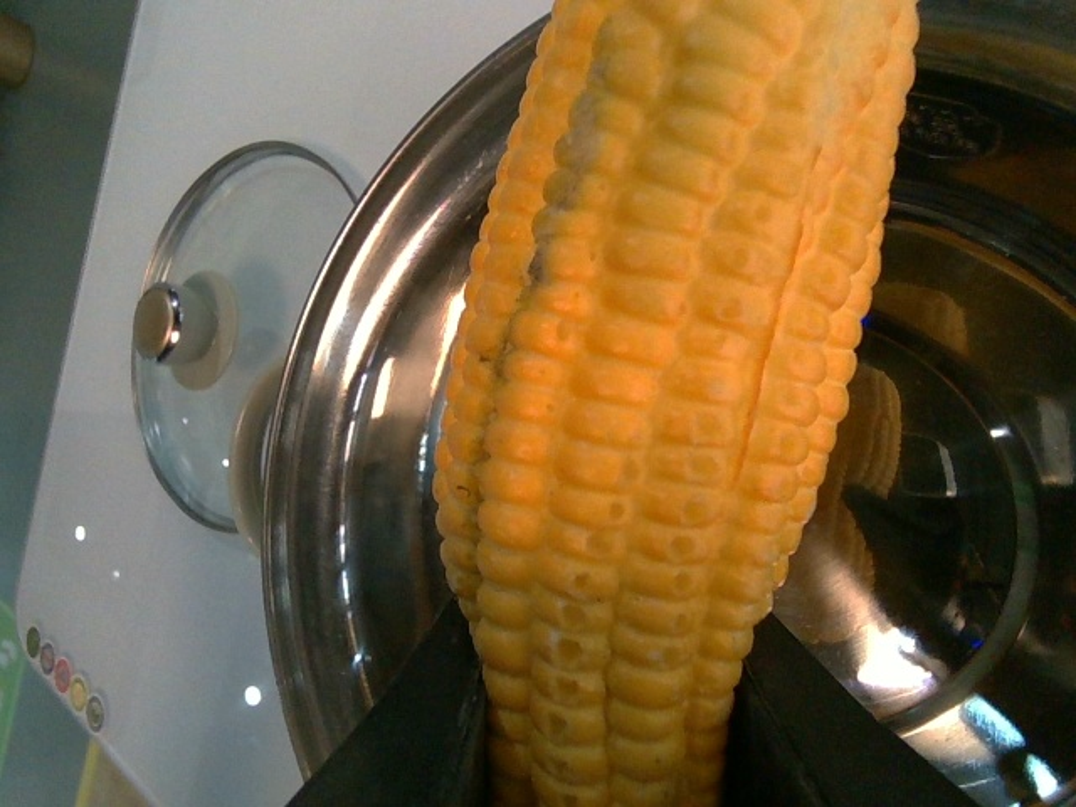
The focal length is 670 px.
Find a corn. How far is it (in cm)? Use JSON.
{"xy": [675, 261], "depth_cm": 6.3}
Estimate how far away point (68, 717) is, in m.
0.538
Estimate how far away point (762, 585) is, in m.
0.070
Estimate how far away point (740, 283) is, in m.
0.064
